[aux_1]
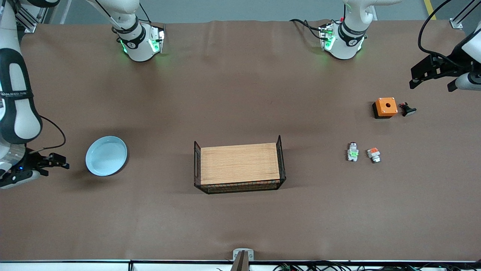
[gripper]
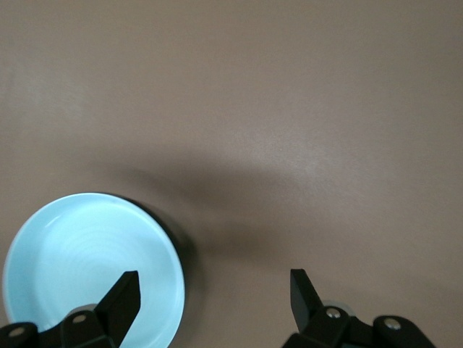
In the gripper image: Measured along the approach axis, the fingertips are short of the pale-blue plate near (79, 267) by 12cm.
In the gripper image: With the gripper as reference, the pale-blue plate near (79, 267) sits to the left.
